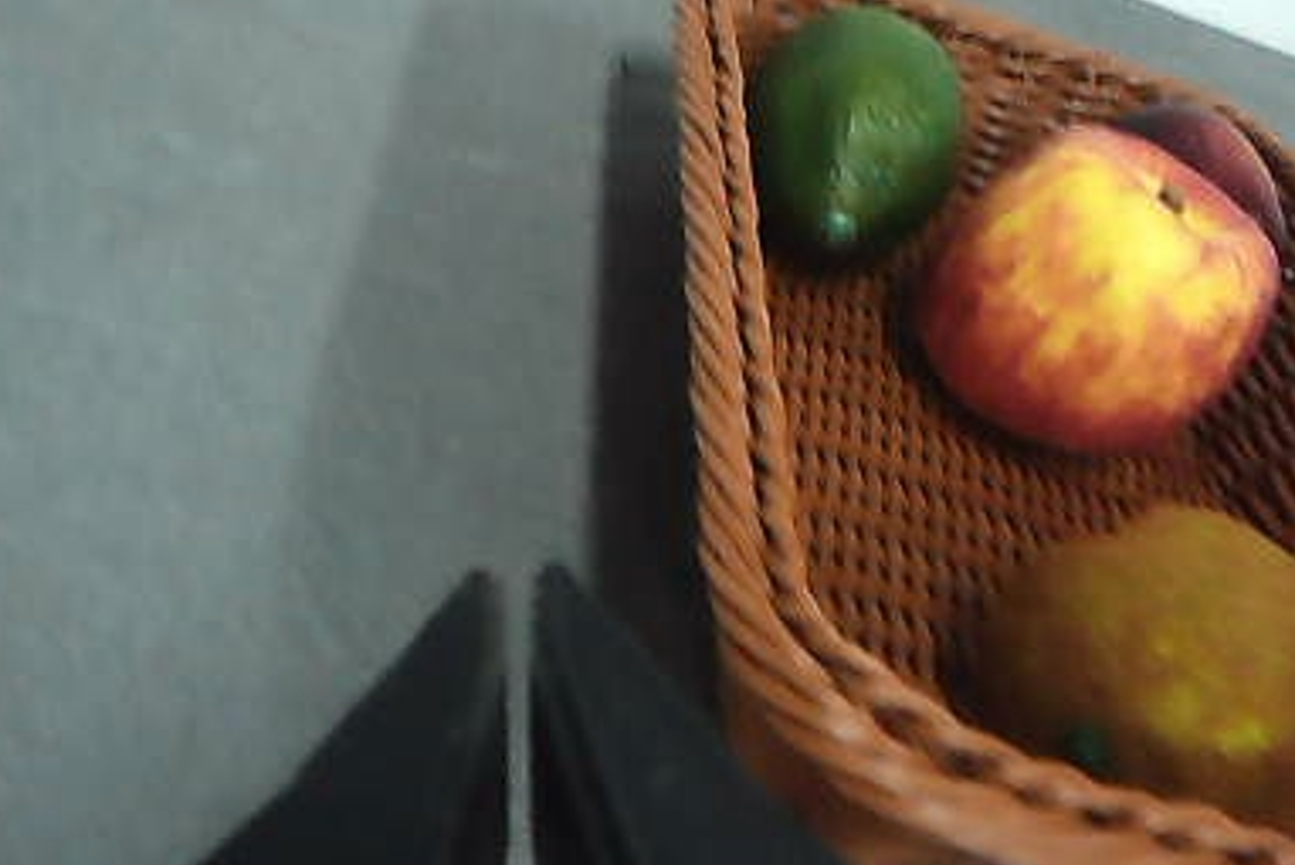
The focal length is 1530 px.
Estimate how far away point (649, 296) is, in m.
0.379
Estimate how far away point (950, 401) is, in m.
0.373
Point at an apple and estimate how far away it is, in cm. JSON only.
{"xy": [1093, 300], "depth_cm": 33.0}
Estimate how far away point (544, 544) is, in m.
0.296
